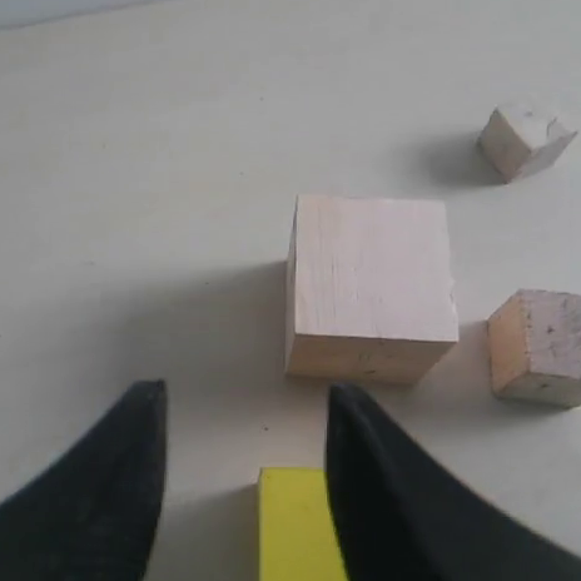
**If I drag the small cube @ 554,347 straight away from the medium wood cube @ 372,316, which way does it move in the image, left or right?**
Right.

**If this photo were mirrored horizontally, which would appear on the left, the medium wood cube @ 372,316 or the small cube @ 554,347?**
The small cube.

